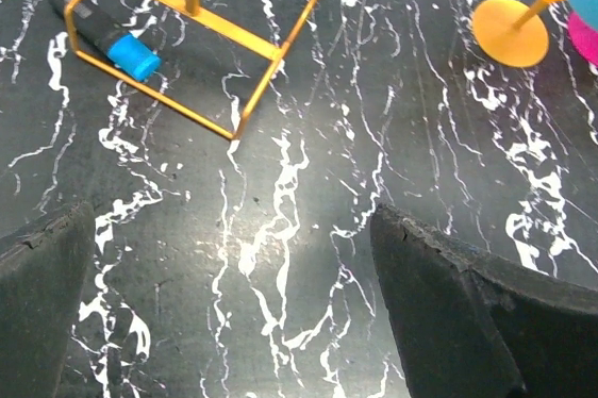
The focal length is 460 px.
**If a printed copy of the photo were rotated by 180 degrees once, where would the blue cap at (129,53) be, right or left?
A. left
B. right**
B.

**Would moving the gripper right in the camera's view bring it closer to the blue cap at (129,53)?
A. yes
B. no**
B.

